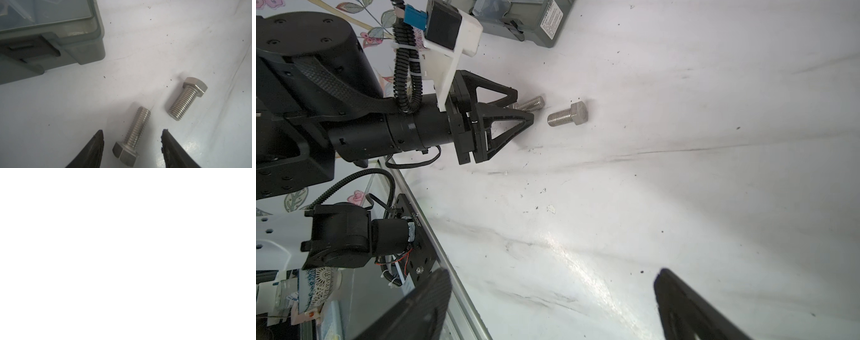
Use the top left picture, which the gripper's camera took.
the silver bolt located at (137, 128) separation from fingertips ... 1 cm
